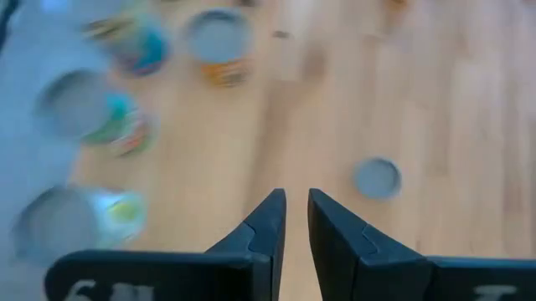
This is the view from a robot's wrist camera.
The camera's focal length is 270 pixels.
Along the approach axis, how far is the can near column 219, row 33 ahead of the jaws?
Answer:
21.3 centimeters
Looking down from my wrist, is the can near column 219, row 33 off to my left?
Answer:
yes
